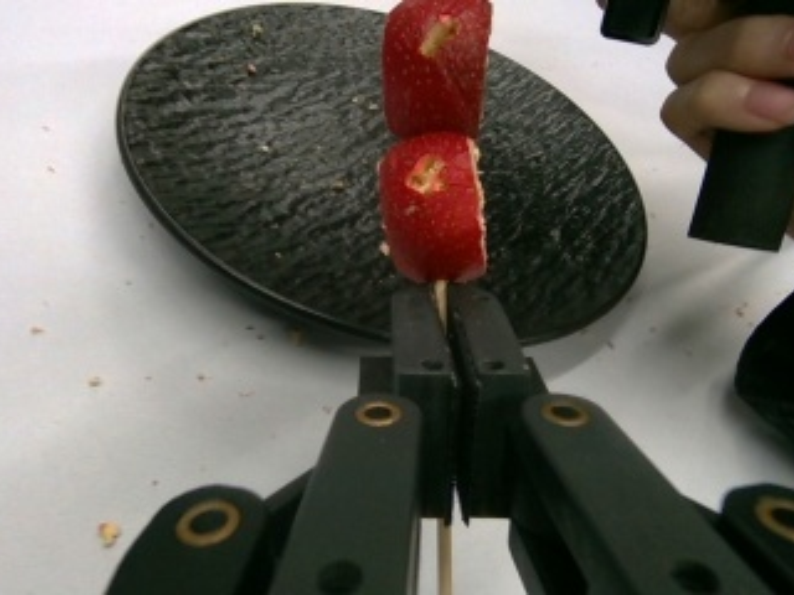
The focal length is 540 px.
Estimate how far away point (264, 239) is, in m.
0.171
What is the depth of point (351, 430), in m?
0.069
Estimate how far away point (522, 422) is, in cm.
7.0
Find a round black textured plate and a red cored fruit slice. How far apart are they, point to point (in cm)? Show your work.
Round black textured plate: at (254, 137), depth ≈ 20.8 cm
Red cored fruit slice: at (425, 169), depth ≈ 9.7 cm
Offset in the image plane ≈ 7.0 cm
Depth offset = 20.8 − 9.7 = 11.1 cm
Total distance = √(offset in the image plane² + depth offset²) = √(7.0² + 11.1²) = 13.1 cm
